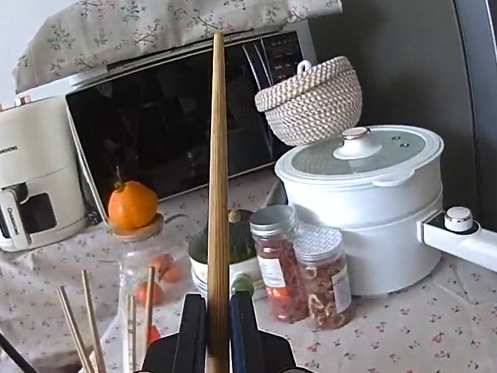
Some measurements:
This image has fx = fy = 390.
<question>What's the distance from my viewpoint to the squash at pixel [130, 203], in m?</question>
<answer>0.576 m, roughly.</answer>
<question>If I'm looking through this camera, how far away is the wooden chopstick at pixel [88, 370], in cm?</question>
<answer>Depth: 29.8 cm.</answer>
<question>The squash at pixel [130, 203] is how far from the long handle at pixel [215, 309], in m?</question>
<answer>Close to 0.477 m.</answer>
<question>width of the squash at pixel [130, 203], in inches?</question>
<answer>Something like 3.0 in.</answer>
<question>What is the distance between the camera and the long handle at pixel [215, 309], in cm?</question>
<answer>It's roughly 11.9 cm from the lens.</answer>
